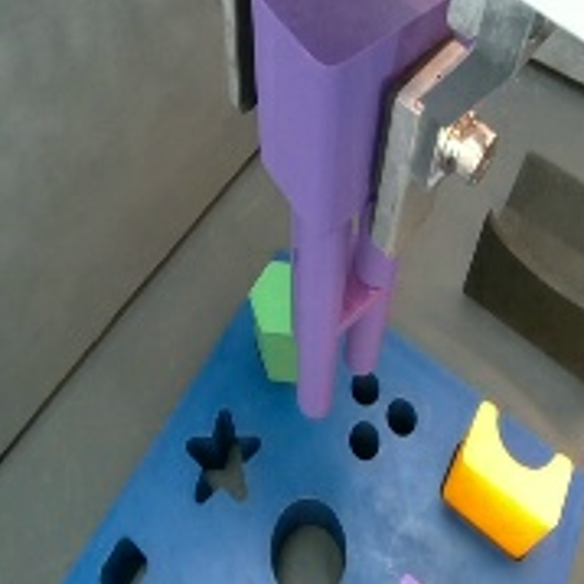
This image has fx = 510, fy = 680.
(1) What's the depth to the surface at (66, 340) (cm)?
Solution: 39.3 cm
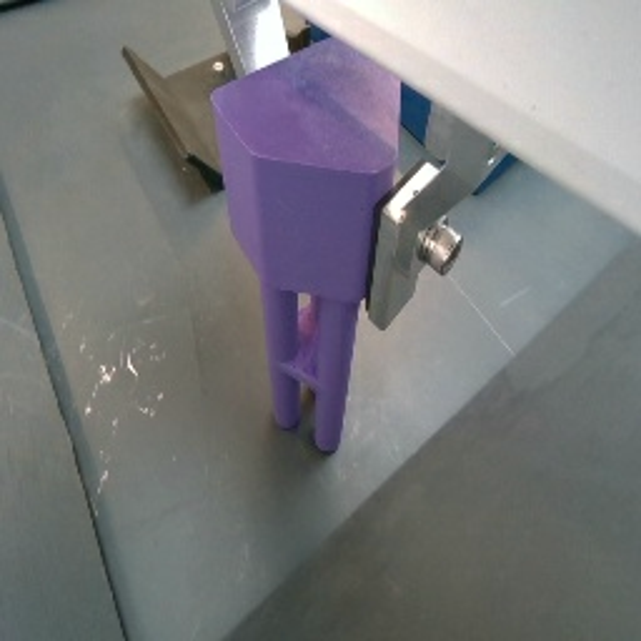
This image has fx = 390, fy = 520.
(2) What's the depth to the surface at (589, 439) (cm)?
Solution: 17.0 cm
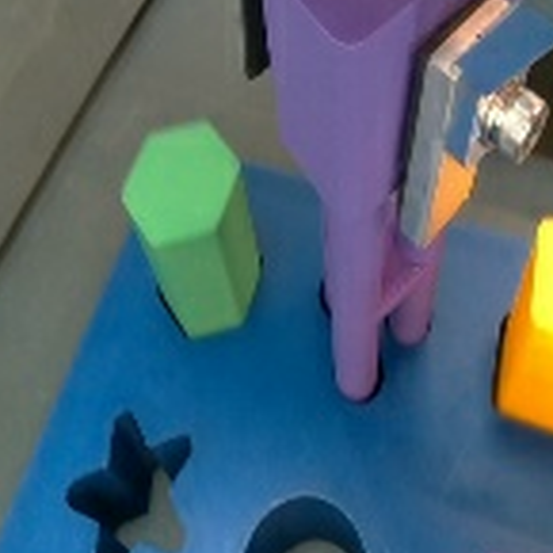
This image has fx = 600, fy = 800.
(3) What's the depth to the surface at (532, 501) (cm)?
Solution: 19.7 cm
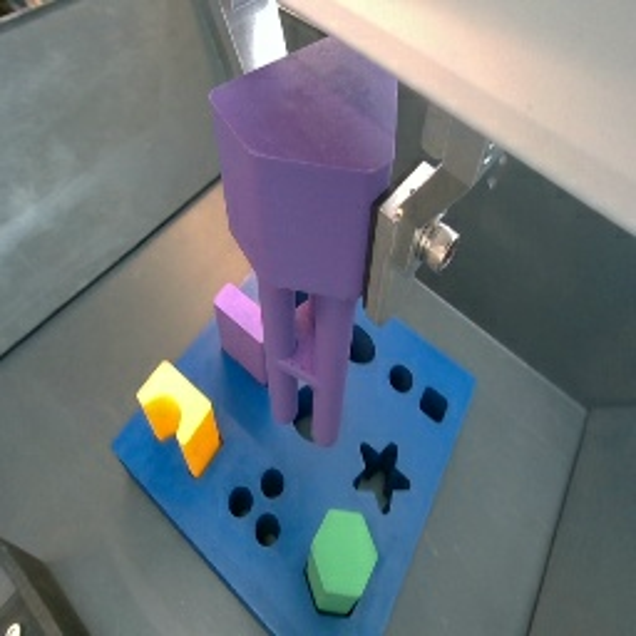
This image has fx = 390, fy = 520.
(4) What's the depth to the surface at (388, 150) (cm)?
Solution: 11.3 cm
